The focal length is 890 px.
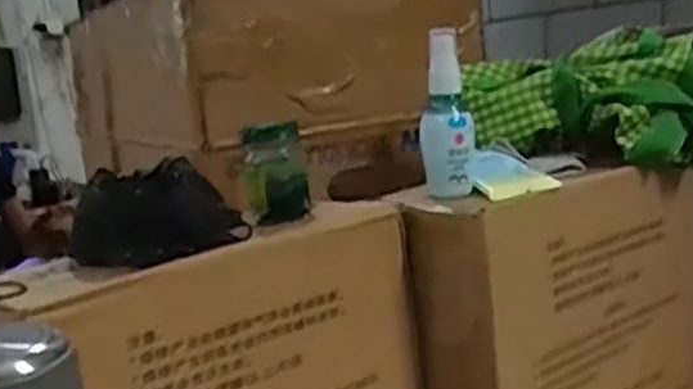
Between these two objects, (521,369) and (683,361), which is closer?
(521,369)

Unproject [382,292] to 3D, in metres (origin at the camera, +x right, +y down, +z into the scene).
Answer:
(0.026, 0.070, 0.634)

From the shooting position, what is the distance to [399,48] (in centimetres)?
90.0

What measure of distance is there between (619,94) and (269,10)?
326 millimetres

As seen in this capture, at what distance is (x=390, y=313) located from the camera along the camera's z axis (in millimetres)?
637

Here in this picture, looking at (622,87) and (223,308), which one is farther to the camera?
(622,87)

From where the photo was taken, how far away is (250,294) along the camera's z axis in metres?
0.56

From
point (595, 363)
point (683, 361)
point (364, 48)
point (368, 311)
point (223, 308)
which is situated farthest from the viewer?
point (364, 48)

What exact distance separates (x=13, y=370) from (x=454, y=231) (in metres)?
0.33

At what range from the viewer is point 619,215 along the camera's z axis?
0.69 metres

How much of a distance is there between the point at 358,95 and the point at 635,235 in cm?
30.1

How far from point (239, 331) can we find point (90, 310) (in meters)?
0.11

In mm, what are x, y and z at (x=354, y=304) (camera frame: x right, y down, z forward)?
(5, 78, 624)

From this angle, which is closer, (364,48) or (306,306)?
(306,306)

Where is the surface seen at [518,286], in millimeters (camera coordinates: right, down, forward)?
(121, 65, 624)

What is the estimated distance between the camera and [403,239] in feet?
2.10

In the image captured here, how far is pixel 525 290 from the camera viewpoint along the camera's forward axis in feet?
2.06

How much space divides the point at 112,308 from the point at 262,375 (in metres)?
0.12

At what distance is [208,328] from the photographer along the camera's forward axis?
547 millimetres

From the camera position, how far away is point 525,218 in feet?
2.05

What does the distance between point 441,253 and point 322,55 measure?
313 millimetres

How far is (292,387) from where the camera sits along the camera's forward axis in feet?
1.92

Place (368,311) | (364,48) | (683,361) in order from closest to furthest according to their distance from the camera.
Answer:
(368,311) < (683,361) < (364,48)
